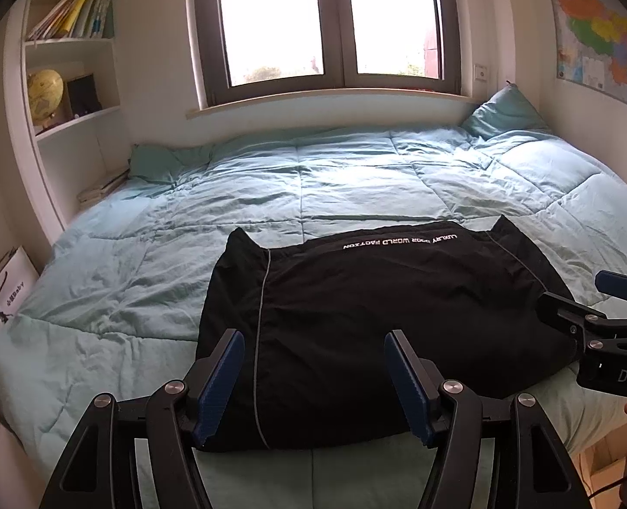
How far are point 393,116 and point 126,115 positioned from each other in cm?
120.1

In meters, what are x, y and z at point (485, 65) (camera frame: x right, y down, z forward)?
(0.799, -0.896, 0.827)

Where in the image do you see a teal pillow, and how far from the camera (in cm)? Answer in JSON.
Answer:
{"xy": [508, 113], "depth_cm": 78.3}

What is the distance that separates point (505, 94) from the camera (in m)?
0.75

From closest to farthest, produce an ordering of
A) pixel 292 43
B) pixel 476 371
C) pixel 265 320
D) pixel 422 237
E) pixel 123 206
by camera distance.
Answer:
pixel 476 371
pixel 265 320
pixel 422 237
pixel 123 206
pixel 292 43

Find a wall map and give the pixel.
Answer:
[603, 42]

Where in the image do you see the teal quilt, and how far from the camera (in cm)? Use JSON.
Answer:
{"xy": [322, 184], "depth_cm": 72.8}

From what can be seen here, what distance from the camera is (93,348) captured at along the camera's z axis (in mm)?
322

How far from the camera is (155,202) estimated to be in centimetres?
76.3

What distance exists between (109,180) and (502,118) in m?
1.69

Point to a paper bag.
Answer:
[2,297]

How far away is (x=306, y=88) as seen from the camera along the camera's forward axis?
3.379 feet

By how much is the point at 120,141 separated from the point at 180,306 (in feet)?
3.53

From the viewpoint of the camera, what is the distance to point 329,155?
90.0 cm

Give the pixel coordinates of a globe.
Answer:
(45,94)

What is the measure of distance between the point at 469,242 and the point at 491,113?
94.6 cm

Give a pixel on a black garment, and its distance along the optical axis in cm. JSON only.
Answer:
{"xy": [387, 314], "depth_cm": 26.0}

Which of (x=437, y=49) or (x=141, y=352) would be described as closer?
(x=141, y=352)

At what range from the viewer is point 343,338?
24.8 centimetres

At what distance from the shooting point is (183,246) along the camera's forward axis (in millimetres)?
536

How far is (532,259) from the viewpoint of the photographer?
12.55 inches

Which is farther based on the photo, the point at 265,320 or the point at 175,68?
the point at 175,68

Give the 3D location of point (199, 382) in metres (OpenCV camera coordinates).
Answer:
(-0.038, 0.042, 0.075)
